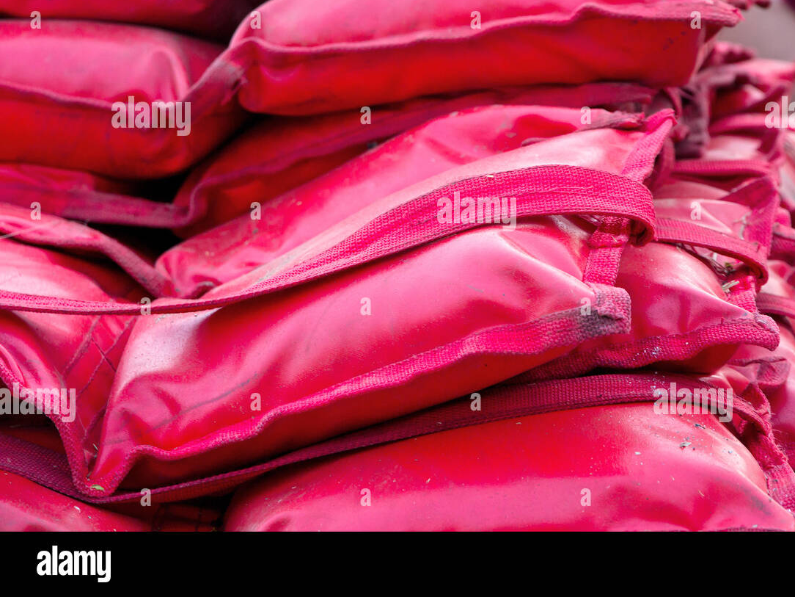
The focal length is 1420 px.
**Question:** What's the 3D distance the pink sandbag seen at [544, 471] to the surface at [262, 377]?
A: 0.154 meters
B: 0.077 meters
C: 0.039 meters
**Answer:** A

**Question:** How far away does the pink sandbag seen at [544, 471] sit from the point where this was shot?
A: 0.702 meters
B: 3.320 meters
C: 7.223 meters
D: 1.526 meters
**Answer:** A

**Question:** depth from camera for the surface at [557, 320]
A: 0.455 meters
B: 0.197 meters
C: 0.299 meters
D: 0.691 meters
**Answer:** D

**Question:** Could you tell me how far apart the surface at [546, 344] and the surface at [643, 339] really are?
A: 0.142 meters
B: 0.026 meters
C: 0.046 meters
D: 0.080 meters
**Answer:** D

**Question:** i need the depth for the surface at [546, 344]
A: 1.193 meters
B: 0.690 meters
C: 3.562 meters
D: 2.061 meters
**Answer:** B

